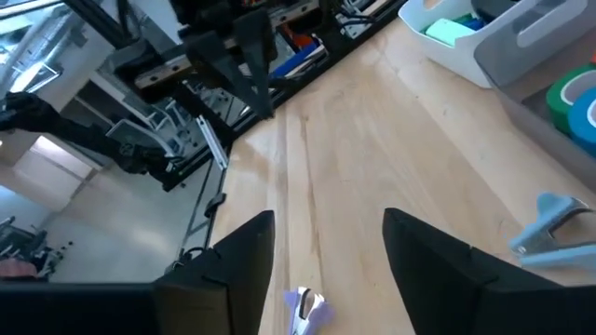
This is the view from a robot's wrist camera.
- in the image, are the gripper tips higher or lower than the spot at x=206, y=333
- Higher
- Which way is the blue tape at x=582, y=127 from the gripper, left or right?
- Right
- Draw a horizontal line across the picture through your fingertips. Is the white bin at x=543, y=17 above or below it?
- Above
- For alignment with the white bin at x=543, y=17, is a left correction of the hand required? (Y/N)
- N
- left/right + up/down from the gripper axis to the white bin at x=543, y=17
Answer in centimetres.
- Right by 21.1 cm, up by 9.0 cm
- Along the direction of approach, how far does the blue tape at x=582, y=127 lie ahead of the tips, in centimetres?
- Roughly 10.2 cm
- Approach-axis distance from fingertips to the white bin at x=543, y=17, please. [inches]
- Roughly 8.0 in
